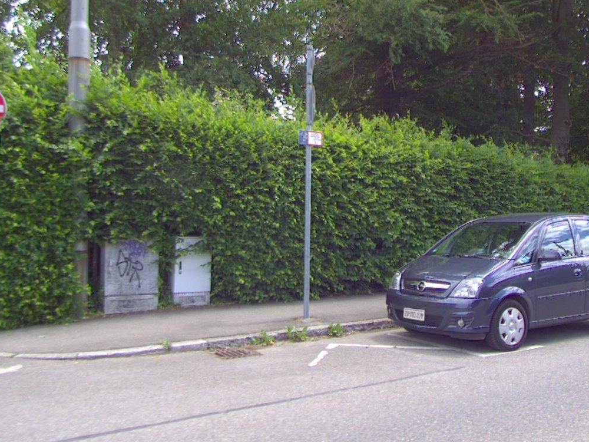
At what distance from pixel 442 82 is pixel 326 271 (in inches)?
450

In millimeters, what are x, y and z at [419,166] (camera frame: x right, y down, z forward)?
(2387, -1003, 11054)

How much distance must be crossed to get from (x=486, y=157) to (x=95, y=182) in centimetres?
793

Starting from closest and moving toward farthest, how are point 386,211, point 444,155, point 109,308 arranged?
point 109,308 → point 386,211 → point 444,155

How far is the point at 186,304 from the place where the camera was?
28.8ft

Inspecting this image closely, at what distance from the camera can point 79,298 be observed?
7988 mm

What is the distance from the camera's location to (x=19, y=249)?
7575mm

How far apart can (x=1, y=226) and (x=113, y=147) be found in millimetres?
1797

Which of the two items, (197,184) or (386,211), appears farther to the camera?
(386,211)

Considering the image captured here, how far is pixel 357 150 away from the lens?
10.3 meters

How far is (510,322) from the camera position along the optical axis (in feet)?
22.4

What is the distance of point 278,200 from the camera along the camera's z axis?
942 centimetres

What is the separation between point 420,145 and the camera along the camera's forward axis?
11322mm

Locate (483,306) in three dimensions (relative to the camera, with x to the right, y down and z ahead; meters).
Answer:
(2.18, 0.94, 6.73)

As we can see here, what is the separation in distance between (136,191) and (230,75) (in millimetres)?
6914

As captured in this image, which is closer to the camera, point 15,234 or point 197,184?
point 15,234

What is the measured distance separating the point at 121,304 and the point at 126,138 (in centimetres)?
229

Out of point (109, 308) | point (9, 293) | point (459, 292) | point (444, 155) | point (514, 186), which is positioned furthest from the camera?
point (514, 186)

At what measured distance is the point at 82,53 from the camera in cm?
818

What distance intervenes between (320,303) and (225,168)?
8.20 ft

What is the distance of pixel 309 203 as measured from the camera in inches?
382

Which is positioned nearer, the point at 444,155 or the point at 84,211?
the point at 84,211

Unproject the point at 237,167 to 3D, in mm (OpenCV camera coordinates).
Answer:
(-903, -808, 9062)
